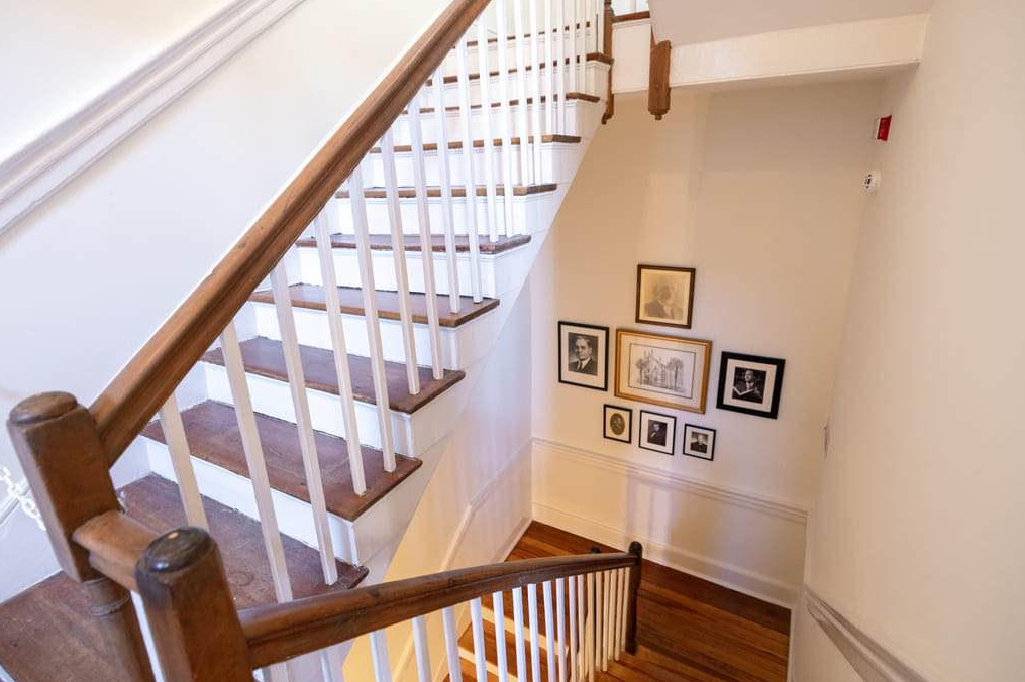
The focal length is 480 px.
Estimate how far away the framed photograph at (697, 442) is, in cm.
306.8
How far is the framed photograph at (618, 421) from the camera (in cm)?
334.0
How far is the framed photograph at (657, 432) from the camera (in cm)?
320.8
